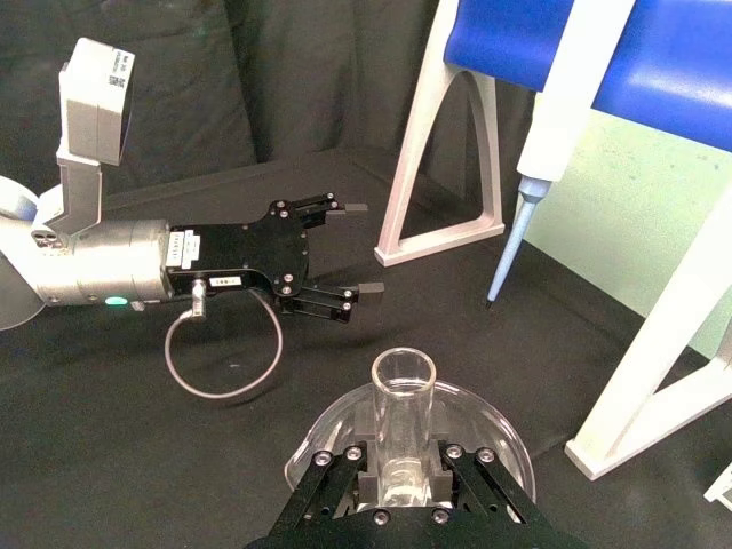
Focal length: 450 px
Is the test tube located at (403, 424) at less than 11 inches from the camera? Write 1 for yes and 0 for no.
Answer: 1
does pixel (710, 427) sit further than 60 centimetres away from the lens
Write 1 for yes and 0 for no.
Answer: 0
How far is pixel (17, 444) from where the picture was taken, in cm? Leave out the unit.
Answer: 32.6
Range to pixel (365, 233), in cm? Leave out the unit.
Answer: 55.5
